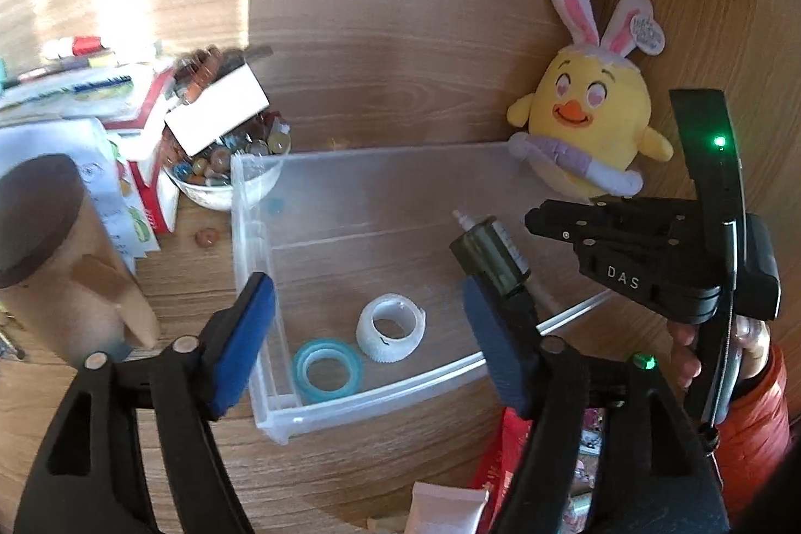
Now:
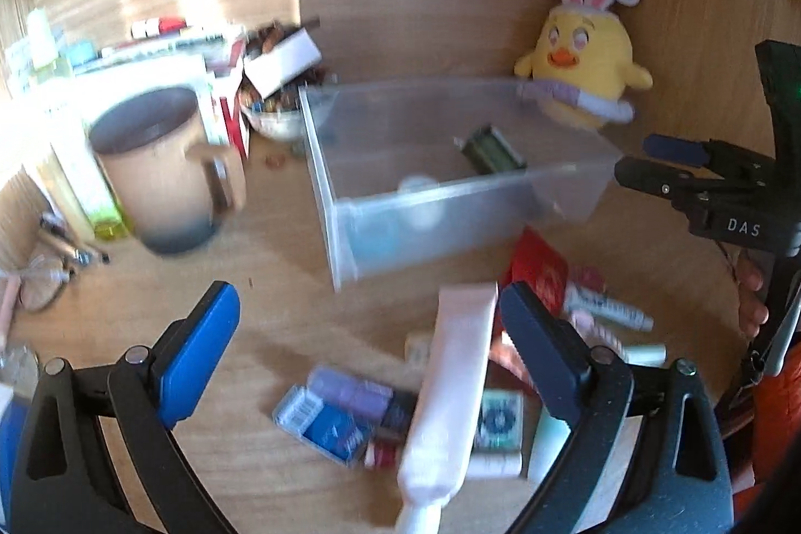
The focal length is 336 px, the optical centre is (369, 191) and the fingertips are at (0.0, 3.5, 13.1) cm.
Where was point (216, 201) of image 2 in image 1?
[122, 325]
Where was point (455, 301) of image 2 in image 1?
[433, 503]
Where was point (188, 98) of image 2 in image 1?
[70, 190]
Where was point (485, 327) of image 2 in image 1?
out of view
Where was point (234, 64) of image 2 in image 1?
[145, 119]
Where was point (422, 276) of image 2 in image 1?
[389, 428]
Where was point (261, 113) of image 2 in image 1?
[187, 179]
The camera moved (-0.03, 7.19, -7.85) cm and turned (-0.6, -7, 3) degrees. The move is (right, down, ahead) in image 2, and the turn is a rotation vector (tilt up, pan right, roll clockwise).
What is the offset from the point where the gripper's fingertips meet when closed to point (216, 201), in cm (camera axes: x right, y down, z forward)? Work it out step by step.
Match in image 1: (122, 325)
Lens distortion: too large to triangulate
Depth: about 24.2 cm
Right of the camera: about -11.9 cm
Down from the camera: about 0.8 cm
From the fingertips = (right, down, depth) - fingertips = (-11.9, 0.8, 24.2) - (0.0, 3.5, 13.1) = (-11.9, -2.7, 11.1) cm
If I closed now, would that point be between the fingertips? no
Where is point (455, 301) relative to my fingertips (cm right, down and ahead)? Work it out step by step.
Match in image 1: (433, 503)
Lens distortion: too large to triangulate
Depth: about 17.0 cm
Right of the camera: about 4.6 cm
Down from the camera: about 5.9 cm
From the fingertips = (right, down, depth) - fingertips = (4.6, 5.9, 17.0) - (0.0, 3.5, 13.1) = (4.6, 2.4, 3.9) cm
If I closed now, would that point be between the fingertips? no
